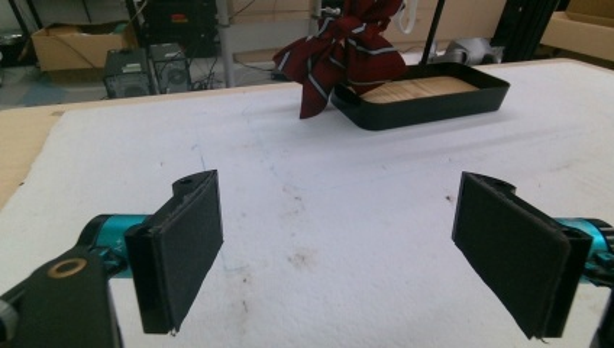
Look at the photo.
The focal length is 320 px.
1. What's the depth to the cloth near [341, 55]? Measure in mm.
308
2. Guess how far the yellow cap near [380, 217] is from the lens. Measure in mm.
not in view
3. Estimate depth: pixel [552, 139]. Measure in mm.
322
